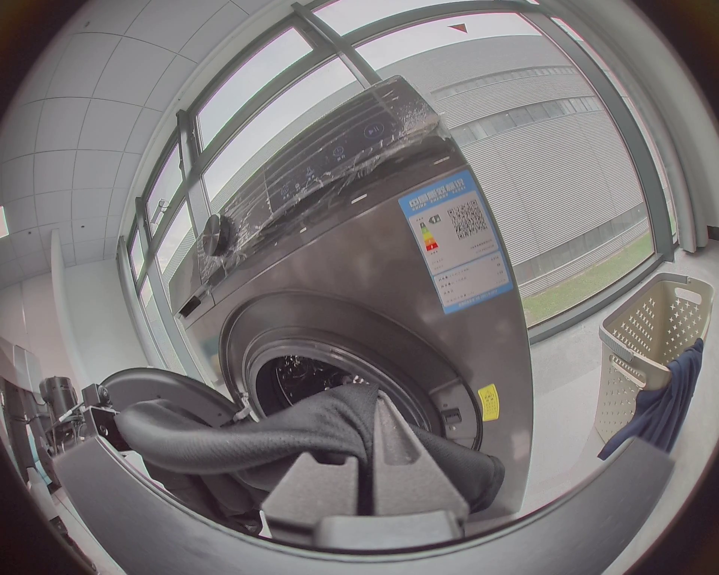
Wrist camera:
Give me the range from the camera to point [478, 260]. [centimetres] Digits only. 14.7
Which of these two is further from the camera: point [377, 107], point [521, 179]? point [521, 179]
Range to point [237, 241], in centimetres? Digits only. 21.4
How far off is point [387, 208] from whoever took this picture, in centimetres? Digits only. 16.1
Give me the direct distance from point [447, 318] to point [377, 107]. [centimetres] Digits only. 20.5
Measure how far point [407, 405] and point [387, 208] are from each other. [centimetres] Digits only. 21.6
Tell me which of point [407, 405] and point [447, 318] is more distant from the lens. point [407, 405]
